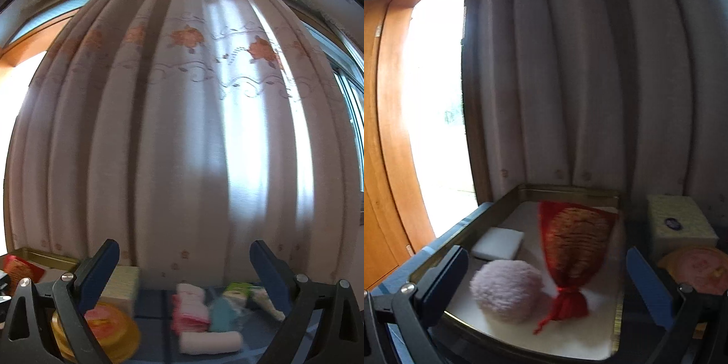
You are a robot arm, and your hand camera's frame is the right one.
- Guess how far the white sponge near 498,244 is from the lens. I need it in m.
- about 0.228 m
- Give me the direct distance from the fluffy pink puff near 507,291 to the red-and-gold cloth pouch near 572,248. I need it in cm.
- about 7.0 cm
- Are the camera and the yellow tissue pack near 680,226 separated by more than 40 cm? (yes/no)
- no
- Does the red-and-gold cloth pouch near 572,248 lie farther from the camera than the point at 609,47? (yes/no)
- no
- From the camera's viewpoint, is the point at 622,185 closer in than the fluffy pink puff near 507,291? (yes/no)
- no
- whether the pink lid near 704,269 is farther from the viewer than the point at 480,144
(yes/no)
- no
